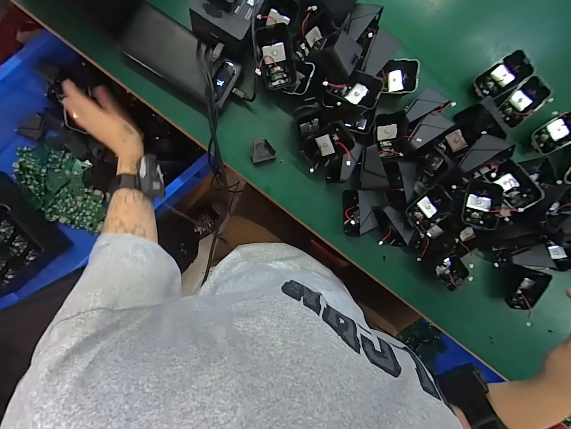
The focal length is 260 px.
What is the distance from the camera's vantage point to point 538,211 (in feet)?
1.224

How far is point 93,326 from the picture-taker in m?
0.185

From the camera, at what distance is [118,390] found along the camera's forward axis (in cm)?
15.2

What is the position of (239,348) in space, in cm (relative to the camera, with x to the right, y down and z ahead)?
(-3.5, 10.0, 19.6)

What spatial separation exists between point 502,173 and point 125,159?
600 mm

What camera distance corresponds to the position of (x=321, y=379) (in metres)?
0.191

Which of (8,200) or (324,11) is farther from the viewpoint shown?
(8,200)

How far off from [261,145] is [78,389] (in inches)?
12.71

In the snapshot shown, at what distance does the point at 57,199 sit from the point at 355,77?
2.393 feet

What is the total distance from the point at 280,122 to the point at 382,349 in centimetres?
32.0

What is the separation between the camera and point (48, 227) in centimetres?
64.7

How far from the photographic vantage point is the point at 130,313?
220 millimetres

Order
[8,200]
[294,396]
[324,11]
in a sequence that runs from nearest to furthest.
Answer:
[294,396] < [324,11] < [8,200]

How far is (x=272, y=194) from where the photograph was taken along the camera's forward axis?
0.399 meters

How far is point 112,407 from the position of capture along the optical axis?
143 millimetres

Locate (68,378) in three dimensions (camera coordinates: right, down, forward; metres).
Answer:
(-0.127, 0.096, 0.153)

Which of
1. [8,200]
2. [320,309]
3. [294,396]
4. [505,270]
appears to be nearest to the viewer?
[294,396]

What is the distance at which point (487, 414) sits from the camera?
0.323 m

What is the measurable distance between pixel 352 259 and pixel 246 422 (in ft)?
0.980

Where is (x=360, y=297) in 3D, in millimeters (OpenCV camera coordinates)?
(173, 191, 601)

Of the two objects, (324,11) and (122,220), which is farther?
(122,220)

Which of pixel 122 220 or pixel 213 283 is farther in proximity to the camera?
pixel 213 283

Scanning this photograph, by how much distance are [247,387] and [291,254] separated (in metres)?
0.316
